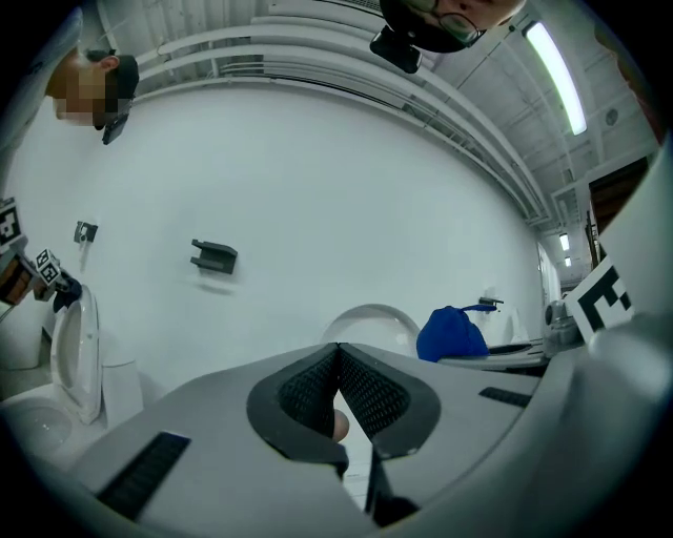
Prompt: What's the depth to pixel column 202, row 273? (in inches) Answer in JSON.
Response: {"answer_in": 23.3}

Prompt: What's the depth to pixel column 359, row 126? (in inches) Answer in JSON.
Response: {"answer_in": 41.6}

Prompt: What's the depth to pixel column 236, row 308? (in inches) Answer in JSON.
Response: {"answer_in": 23.8}

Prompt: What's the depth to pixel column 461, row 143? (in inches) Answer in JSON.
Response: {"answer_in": 51.9}

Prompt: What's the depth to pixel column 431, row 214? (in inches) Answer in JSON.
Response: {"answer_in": 40.3}

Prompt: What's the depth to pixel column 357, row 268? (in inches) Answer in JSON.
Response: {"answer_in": 30.6}

